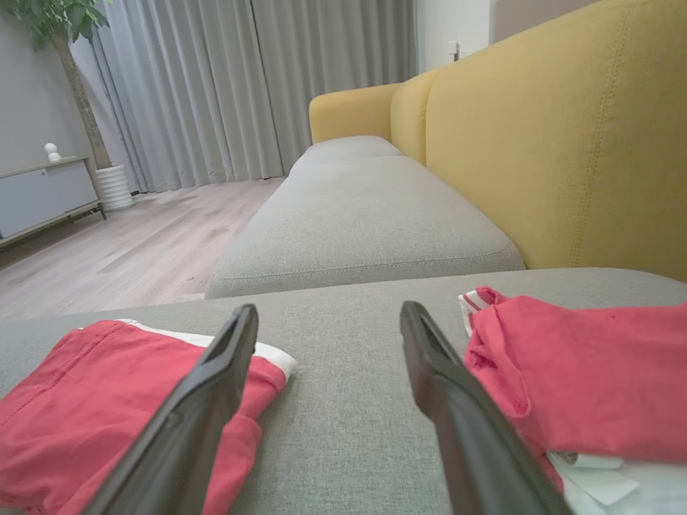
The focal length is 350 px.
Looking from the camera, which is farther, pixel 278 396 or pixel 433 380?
pixel 278 396

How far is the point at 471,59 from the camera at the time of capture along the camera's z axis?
1.017 meters

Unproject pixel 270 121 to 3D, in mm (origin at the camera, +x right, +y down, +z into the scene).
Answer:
(-689, -1284, 3411)

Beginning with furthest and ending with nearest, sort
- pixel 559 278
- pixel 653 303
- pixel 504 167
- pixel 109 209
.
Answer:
1. pixel 109 209
2. pixel 504 167
3. pixel 559 278
4. pixel 653 303

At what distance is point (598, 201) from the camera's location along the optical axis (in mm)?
499

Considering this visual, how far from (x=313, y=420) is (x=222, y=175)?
12.204 feet

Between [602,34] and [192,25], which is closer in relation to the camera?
[602,34]

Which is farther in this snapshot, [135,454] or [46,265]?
[46,265]

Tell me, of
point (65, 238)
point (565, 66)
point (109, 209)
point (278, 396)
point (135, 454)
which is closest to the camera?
point (135, 454)

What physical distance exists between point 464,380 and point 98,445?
0.189m

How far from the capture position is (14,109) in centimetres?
228.8

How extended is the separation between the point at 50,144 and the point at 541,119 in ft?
10.402

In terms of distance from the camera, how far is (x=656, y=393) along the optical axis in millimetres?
194

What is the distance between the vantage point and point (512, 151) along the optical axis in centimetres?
67.2

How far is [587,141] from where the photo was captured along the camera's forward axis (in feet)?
1.600

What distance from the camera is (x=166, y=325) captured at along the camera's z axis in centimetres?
37.1

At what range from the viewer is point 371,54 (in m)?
3.215

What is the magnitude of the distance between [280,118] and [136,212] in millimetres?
1558

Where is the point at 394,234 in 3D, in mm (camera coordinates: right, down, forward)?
(90, -40, 637)

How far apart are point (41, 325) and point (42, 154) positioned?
2.853 metres

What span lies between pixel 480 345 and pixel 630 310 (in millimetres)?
119

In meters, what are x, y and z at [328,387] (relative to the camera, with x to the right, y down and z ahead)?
(-0.011, 0.096, 0.253)

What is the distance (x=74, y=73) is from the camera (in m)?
2.682
